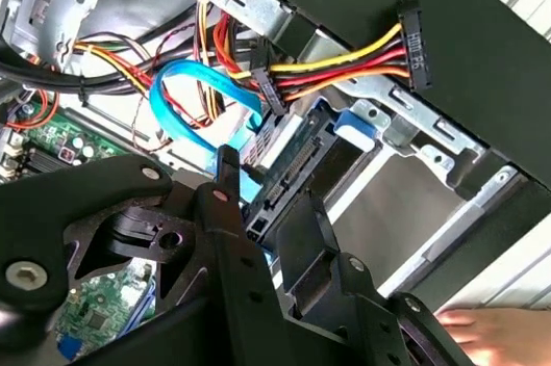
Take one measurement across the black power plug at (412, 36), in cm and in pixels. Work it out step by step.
Physical span: about 2.6 cm
Edge pixels: (407, 0), (420, 88)
Span in the image = sqrt((420 - 407)^2 + (88 - 0)^2) = 89 px
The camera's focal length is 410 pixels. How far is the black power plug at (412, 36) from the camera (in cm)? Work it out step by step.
Depth = focal length * physical span / span in the image = 410 * 2.6 / 89 = 12.0 cm
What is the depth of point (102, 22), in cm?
28.5
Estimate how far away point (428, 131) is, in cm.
15.4
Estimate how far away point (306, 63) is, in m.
0.133
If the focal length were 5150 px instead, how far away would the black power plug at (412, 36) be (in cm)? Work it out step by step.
Depth = focal length * physical span / span in the image = 5150 * 2.6 / 89 = 150.4 cm
